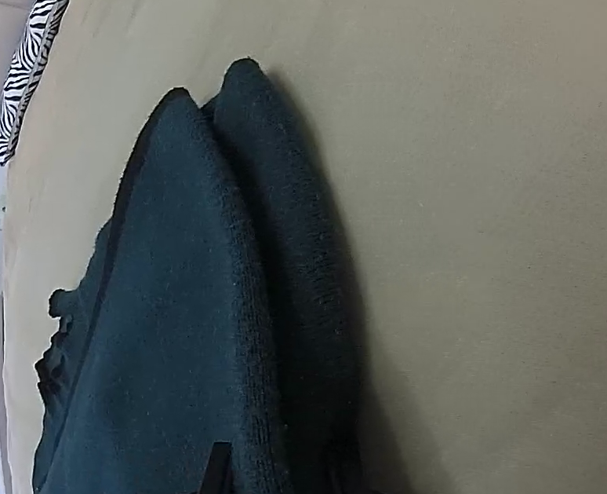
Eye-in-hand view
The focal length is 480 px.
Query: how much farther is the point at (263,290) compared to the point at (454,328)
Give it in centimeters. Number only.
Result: 3.5
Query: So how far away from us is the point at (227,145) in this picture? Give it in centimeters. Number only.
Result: 16.3
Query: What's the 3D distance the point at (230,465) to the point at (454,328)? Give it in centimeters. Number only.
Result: 5.9
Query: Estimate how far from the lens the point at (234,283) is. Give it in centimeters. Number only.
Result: 12.9
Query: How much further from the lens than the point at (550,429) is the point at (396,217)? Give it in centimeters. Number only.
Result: 3.6
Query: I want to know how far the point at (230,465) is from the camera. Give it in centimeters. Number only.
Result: 10.3
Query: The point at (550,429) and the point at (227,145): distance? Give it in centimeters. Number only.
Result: 13.2
